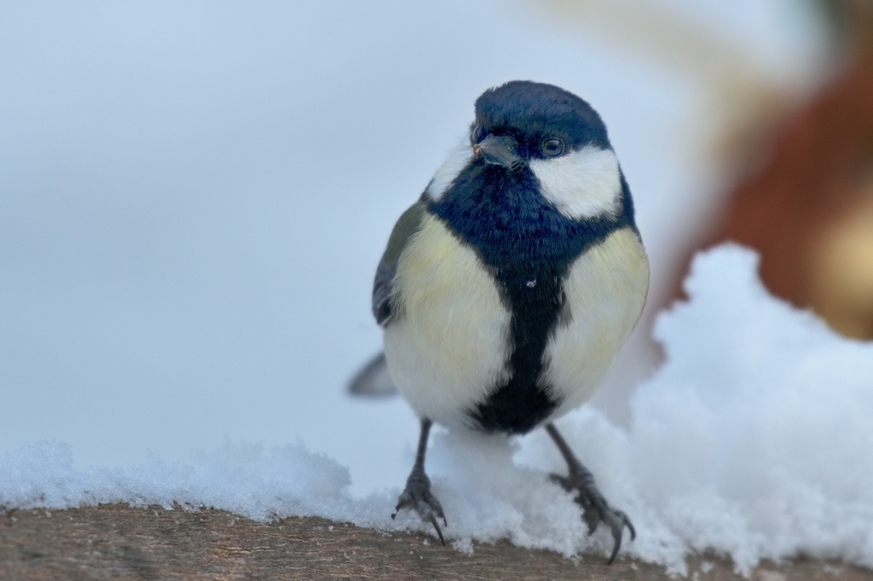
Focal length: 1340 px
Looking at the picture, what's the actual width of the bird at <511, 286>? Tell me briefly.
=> Something like 5.9 centimeters.
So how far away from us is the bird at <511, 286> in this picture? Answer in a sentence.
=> Its depth is about 29.3 centimeters.
